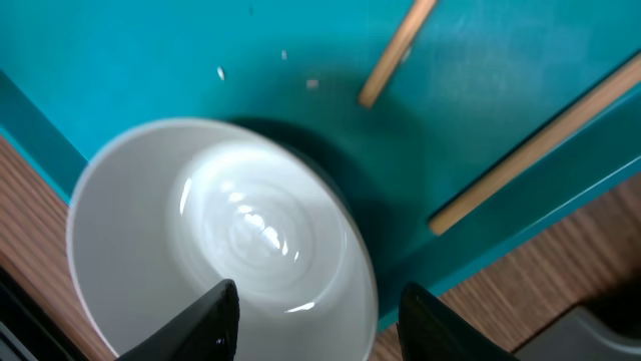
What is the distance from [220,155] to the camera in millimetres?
150

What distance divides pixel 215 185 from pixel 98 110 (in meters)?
0.074

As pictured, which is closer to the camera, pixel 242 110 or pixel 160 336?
pixel 160 336

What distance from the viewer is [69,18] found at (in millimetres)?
155

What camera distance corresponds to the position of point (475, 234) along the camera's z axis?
13.2 cm

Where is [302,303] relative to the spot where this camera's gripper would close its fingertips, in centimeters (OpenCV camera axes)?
(-0.7, 2.6, 6.6)

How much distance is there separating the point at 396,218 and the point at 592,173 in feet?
0.236

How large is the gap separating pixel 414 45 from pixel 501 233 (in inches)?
3.16

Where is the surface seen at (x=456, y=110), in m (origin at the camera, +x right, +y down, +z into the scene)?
(0.054, -0.027, 0.127)

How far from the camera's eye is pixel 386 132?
0.446 feet

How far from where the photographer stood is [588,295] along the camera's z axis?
133 mm

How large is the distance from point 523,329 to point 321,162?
0.116m

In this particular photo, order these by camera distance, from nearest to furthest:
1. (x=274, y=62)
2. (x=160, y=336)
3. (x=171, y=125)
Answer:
1. (x=160, y=336)
2. (x=171, y=125)
3. (x=274, y=62)

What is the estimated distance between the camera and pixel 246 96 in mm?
146

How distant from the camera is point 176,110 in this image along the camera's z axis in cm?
15.5

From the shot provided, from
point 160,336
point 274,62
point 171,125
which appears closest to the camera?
point 160,336

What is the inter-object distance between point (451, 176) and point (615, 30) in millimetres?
72

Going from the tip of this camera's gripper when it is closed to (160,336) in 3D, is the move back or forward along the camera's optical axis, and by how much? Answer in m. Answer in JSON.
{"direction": "back", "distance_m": 0.033}

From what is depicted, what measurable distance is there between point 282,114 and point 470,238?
0.311ft

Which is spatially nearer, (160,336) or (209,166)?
(160,336)

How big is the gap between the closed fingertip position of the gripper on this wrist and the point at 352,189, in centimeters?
6.1

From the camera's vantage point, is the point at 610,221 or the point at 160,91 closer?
the point at 610,221

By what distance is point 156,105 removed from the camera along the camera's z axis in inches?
6.17

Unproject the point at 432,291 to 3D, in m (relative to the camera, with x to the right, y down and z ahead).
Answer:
(0.048, 0.047, 0.136)

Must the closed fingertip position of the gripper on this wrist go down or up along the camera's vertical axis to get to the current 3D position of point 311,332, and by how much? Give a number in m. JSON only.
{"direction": "down", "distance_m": 0.036}

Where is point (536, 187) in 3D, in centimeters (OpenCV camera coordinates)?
(8.3, 0.3, 12.3)

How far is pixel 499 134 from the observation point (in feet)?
0.412
